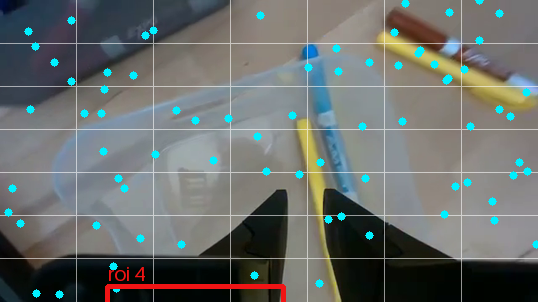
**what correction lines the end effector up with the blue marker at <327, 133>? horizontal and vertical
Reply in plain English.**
Move 0.029 m right and 0.003 m up to align with the blue marker at <327, 133>.

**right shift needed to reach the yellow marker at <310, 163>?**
Yes.

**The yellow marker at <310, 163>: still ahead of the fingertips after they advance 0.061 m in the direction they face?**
Yes.

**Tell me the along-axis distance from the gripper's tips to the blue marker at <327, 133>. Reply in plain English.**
That'd be 0.089 m.

